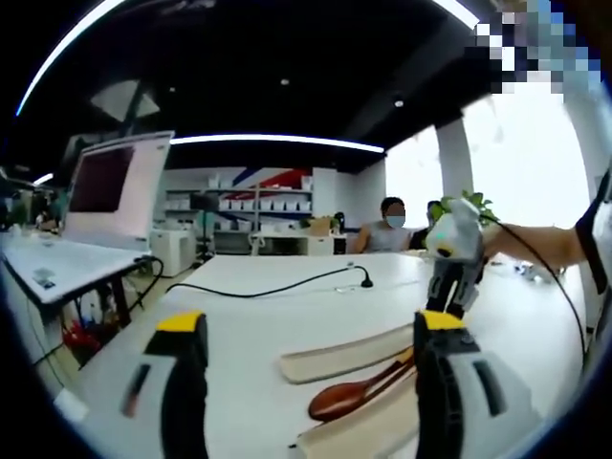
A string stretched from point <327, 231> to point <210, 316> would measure 2.8 m.
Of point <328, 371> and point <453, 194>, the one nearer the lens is point <328, 371>.
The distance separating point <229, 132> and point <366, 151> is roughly 3.3 m.
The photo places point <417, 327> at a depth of 0.1 m.
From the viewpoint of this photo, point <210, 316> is 0.3 m away.
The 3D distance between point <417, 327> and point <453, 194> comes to 3.1 m.
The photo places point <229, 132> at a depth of 3.4 m.
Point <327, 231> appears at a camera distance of 3.1 m.
